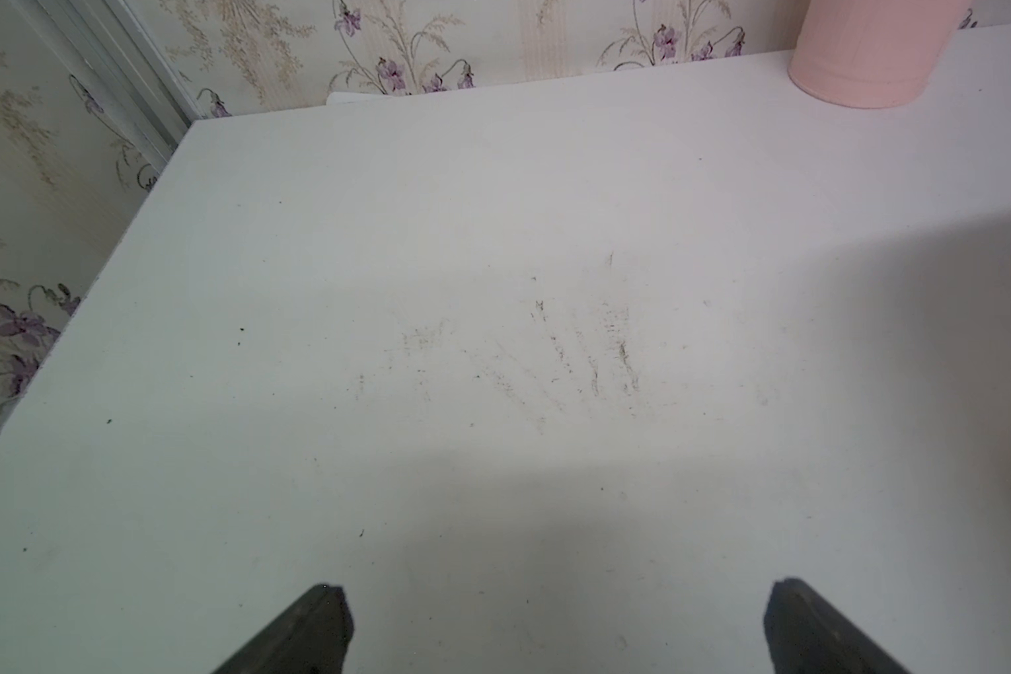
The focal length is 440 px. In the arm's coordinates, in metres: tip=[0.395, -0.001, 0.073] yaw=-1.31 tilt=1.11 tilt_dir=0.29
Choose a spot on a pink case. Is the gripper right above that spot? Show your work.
Pink case: at (885, 6)
Spot straight below the gripper: (574, 636)
Error right in the image ≈ 0.192 m
Error up in the image ≈ 0.291 m
Image right, in the arm's axes = (cos(yaw), sin(yaw)) = (cos(-1.31), sin(-1.31)) = (0.258, -0.966)
Image up, in the arm's axes = (-sin(yaw), cos(yaw)) = (0.966, 0.258)
Move = error right × image right + error up × image up = 0.192 × (0.258, -0.966) + 0.291 × (0.966, 0.258) = (0.331, -0.110) m
Target = tip + move = (0.395, -0.001) + (0.331, -0.110) = (0.726, -0.111) m
Distance to move = √(0.331² + (-0.110)²) = 0.349 m
Lined up (within 0.02 m)? 0.349 ≥ 0.02, so no
